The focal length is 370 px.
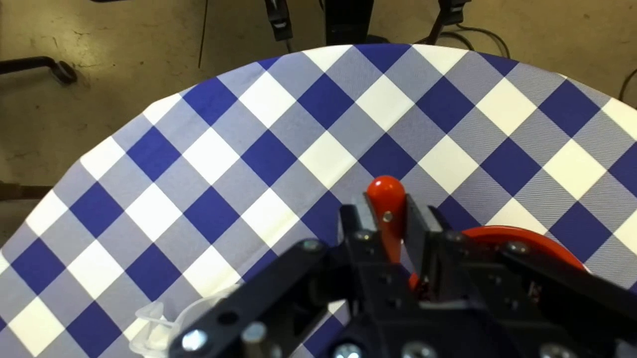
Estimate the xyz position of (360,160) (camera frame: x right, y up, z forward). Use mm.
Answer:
(42, 18, 366)

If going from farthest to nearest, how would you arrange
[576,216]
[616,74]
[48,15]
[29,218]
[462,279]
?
[48,15], [616,74], [29,218], [576,216], [462,279]

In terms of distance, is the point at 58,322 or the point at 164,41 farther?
the point at 164,41

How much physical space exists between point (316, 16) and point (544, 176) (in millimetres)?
978

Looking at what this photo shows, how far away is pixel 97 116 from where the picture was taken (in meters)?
1.176

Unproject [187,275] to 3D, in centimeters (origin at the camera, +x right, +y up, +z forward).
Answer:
(-13.1, -9.7, 36.5)

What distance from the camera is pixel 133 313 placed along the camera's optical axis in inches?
14.40

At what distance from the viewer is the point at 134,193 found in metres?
0.376

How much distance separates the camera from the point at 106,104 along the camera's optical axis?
46.35 inches

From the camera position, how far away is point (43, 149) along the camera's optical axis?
3.860 feet

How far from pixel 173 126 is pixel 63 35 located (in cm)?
115.1

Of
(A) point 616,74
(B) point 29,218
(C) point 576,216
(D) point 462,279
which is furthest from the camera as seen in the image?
(A) point 616,74

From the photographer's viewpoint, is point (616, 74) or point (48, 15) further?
point (48, 15)

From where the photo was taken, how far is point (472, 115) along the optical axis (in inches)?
14.36

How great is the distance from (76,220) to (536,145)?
47.0 centimetres

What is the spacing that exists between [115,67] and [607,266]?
132.8 centimetres

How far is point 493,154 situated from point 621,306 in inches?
11.35

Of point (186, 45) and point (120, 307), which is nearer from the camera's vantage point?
point (120, 307)

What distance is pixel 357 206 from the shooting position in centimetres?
15.8

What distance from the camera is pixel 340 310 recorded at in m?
0.356

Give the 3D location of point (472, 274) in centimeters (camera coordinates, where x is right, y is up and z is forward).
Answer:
(4.2, -2.6, 10.0)

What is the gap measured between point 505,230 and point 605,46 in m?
1.188

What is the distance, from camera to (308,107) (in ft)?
1.224
